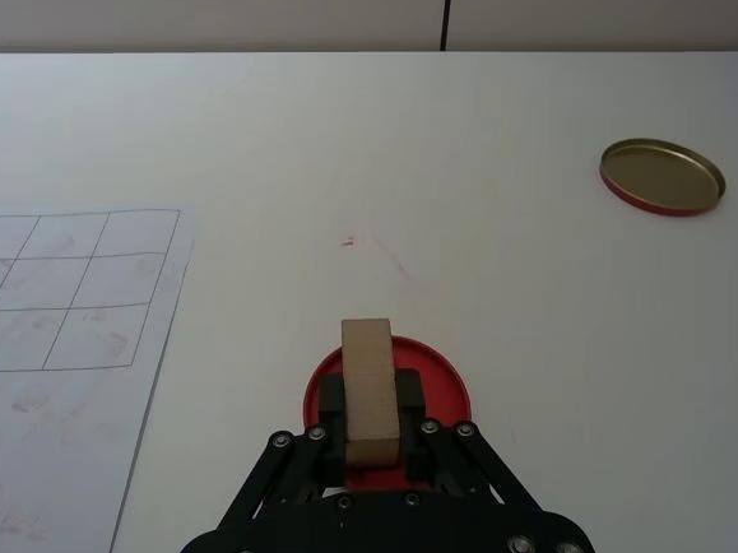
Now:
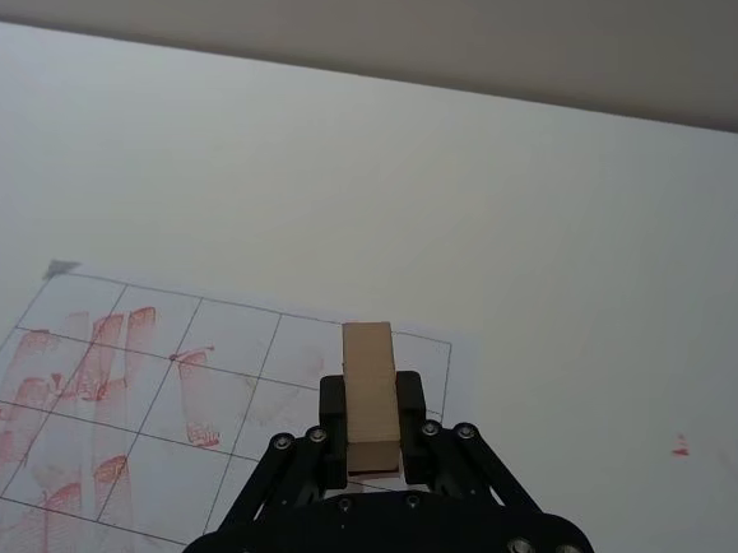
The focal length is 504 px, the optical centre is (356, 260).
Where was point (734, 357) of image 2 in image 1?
[395, 182]
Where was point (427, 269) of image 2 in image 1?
[165, 167]
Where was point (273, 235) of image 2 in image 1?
[36, 165]
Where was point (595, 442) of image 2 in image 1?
[285, 250]
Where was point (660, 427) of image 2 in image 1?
[335, 232]
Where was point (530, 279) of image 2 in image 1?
[247, 160]
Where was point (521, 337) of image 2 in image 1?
[236, 197]
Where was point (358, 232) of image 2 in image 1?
[110, 152]
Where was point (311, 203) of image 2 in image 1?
[71, 139]
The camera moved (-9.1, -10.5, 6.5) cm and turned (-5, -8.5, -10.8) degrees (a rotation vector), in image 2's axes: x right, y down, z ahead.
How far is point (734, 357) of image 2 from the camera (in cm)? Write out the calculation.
In image 1: (395, 182)
Lens distortion: small
With the camera's turn undone = (395, 182) rotated by (5, 8.5, 10.8) degrees = (492, 150)
Shift in x = 492 - 734 = -242 px
Pixels from centre = 492 - 356 = 136 px
Depth = (focal length · move right - pixels from centre · move ahead) / shift = (504 · (-9.1) - 136 · 6.5) / (-242) = (-4586.4 - 884) / (-242) = -5470.4 / (-242) = 22.6 cm
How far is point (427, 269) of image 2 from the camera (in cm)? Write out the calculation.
In image 1: (165, 167)
Lens distortion: small
With the camera's turn undone = (165, 167) rotated by (5, 8.5, 10.8) degrees = (267, 99)
Shift in y = 99 - 269 = -170 px
Pixels from centre = 99 - 260 = -161 px
Depth = (focal length · move down - pixels from centre · move ahead) / shift = (504 · (-10.5) - (-161) · 6.5) / (-170) = (-5292 - (-1046.5)) / (-170) = -4245.5 / (-170) = 25.0 cm
